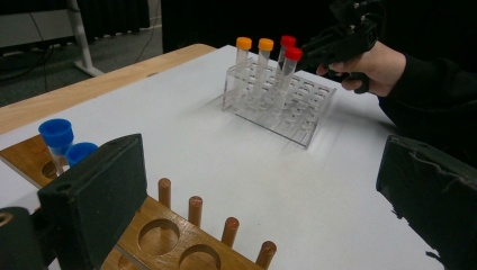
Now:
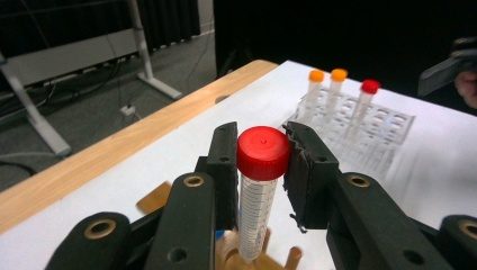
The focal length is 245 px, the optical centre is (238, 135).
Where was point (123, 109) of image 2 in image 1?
hidden
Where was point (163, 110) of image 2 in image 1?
[83, 83]
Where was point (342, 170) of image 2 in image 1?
[269, 141]
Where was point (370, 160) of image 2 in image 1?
[296, 130]
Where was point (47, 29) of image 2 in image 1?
out of view
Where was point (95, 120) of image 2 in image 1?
hidden
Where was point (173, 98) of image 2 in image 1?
hidden
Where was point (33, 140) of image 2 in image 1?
out of view
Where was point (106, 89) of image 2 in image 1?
[33, 76]
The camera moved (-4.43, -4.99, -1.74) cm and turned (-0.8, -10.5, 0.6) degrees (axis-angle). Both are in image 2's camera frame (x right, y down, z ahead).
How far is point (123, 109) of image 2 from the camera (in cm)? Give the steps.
Same point in image 1: hidden, so can't triangulate
Depth ≈ 154.3 cm
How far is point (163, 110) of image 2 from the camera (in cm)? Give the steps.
Same point in image 1: (83, 83)
Lens distortion: small
With the camera's turn undone = (83, 83) rotated by (0.8, 10.5, -0.6) degrees = (139, 86)
Parallax in x = 139 - 163 = -24 px
Pixels from centre = 139 - 238 = -99 px
Depth = (focal length · move right - pixels from centre · move ahead) / parallax = (245 · (-4.43) - (-99) · (-1.74)) / (-24) = (-1085.35 - 172.26) / (-24) = -1257.61 / (-24) = 52.4 cm
